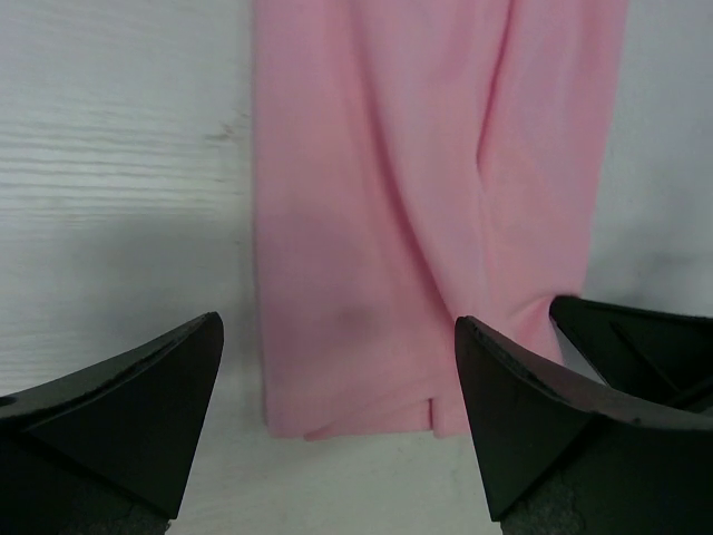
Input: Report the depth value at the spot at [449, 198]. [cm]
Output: 21.5 cm.
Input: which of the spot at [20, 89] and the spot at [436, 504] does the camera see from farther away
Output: The spot at [436, 504].
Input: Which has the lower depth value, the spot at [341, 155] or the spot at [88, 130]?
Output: The spot at [88, 130].
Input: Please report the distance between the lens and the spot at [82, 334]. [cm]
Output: 16.4 cm.
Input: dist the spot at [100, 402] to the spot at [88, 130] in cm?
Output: 12.0 cm.
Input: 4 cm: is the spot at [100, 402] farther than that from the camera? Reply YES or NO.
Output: YES.
